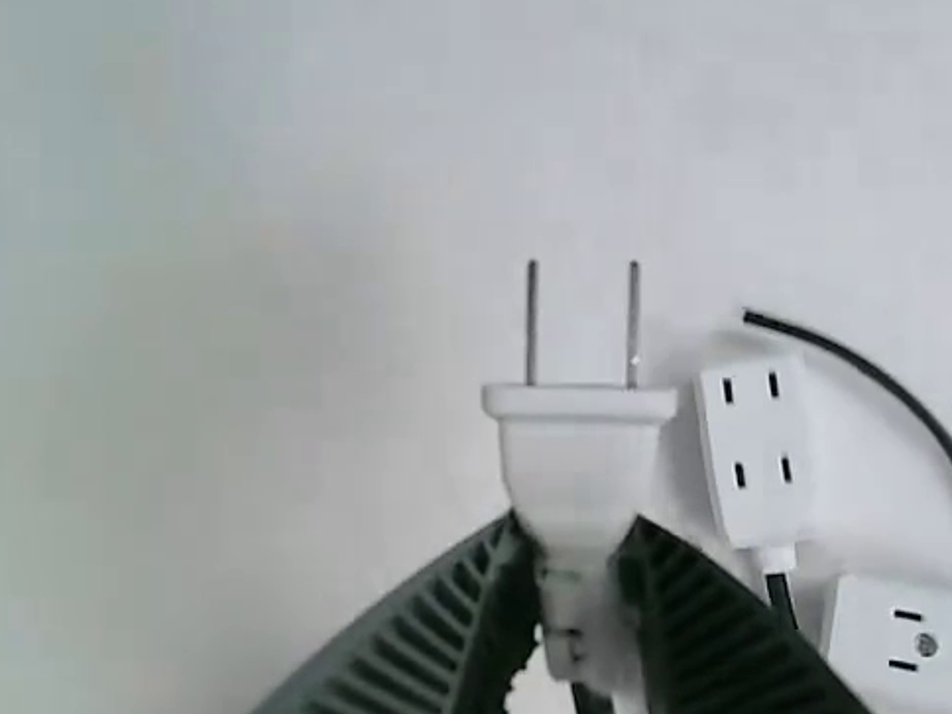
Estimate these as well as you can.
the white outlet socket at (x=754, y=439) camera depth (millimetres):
247
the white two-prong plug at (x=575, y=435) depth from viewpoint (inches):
4.7
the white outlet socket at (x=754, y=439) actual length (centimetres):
5.3
